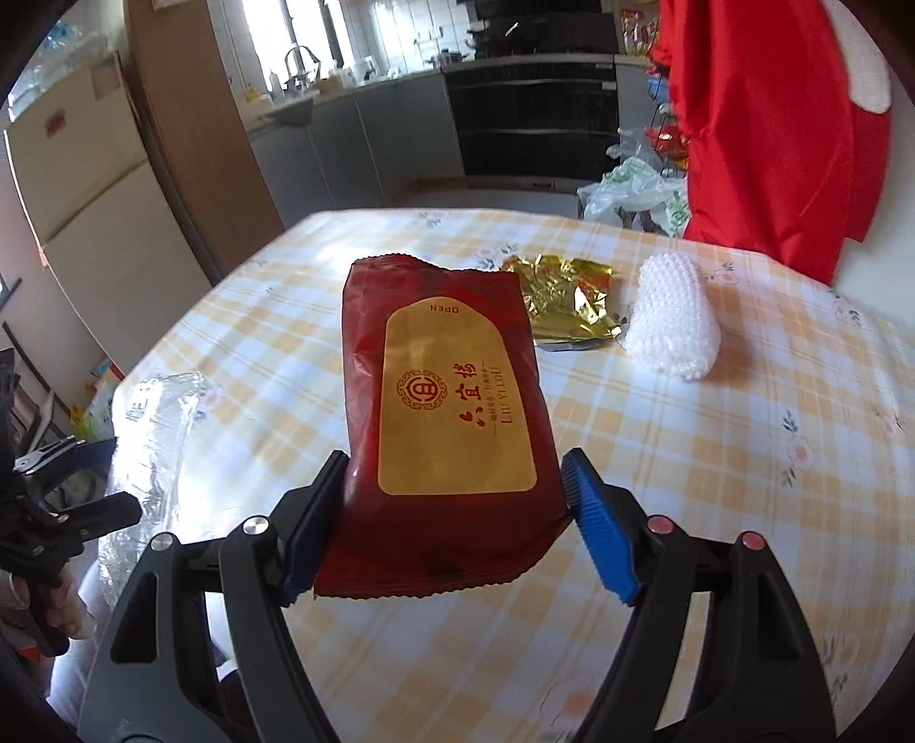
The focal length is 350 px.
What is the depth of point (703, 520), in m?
0.162
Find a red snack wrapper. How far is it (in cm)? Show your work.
Pixel: (440, 412)
Opposite edges: (347, 424), (554, 444)
Apparent size = sqrt((554 - 347)^2 + (444 - 424)^2) = 208 px
Actual size ≈ 6.5 cm
Distance = focal length * actual size / apparent size = 350 * 6.5 / 208 = 10.9 cm
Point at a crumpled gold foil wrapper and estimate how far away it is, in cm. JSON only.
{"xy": [565, 298], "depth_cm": 29.1}
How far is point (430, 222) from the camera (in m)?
0.504
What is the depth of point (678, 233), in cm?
74.0
